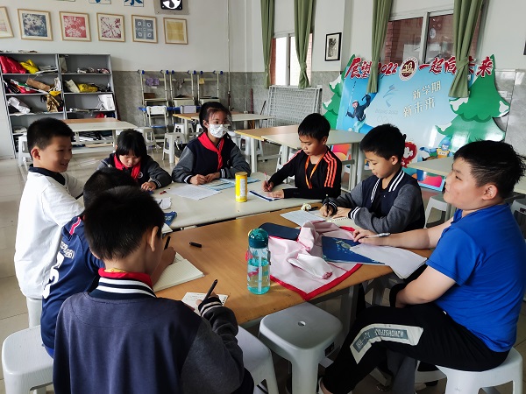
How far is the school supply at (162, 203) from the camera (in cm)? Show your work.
Opposite edges: (155, 199), (171, 199)
Physical span ≈ 9.7 cm
Span in pixels = 171 - 155 = 16 px
Focal length ≈ 380 px
Depth = focal length * physical span / span in pixels = 380 * 9.7 / 16 = 230.4 cm
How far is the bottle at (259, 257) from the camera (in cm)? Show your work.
Opposite edges: (258, 227), (258, 294)
Physical span ≈ 23.4 cm
Span in pixels = 294 - 227 = 67 px
Depth = focal length * physical span / span in pixels = 380 * 23.4 / 67 = 132.7 cm
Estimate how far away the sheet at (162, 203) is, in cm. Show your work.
Opposite edges: (155, 199), (171, 199)
Physical span ≈ 9.7 cm
Span in pixels = 171 - 155 = 16 px
Depth = focal length * physical span / span in pixels = 380 * 9.7 / 16 = 230.4 cm
